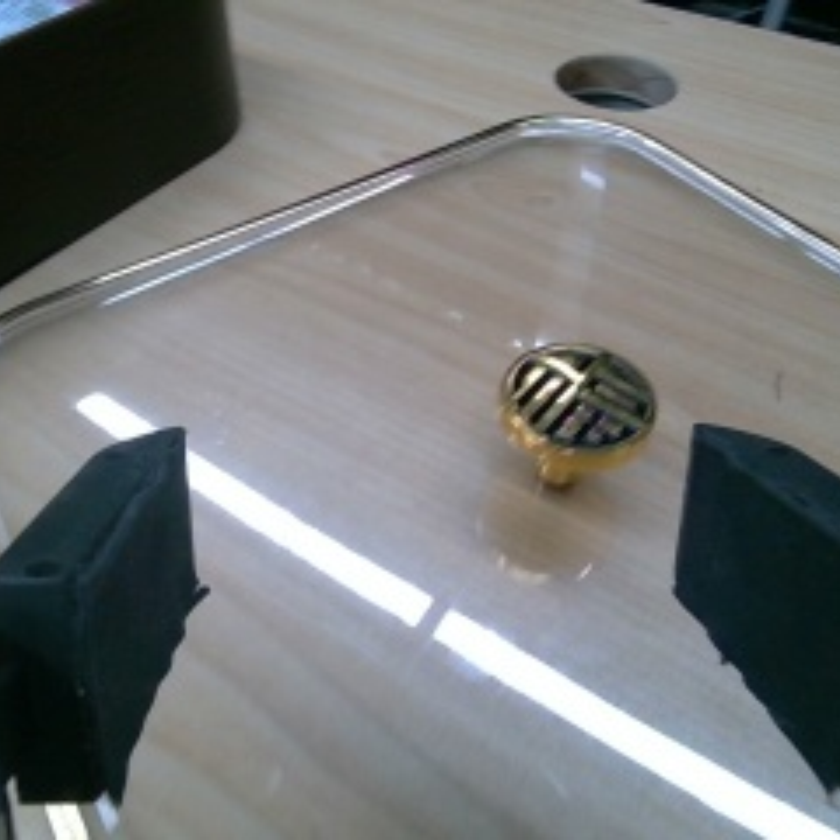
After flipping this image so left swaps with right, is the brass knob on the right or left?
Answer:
left
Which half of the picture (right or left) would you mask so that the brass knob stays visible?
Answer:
left
